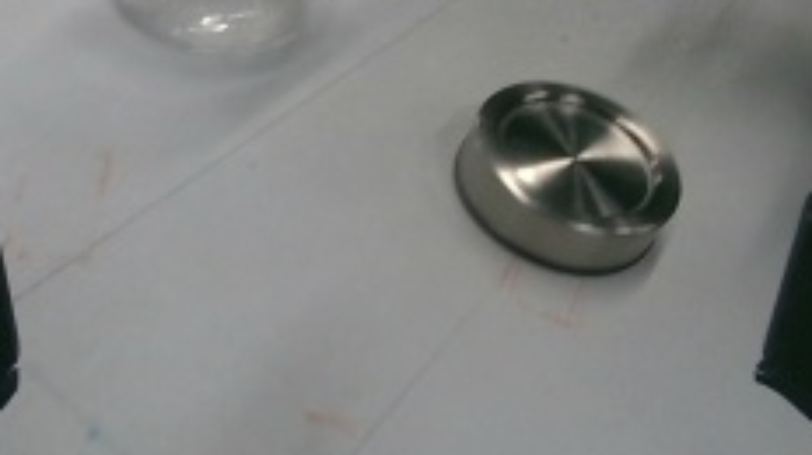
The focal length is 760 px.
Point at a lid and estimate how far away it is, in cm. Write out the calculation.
Location: (572, 176)
Opposite edges: (472, 121), (658, 232)
Span in the image = sqrt((658 - 472)^2 + (232 - 121)^2) = 217 px
Real span: about 6.9 cm
Distance from the camera = focal length * real span / span in the image = 760 * 6.9 / 217 = 24.2 cm
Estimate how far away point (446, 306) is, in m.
0.224
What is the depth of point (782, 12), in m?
0.392
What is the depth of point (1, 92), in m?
0.241
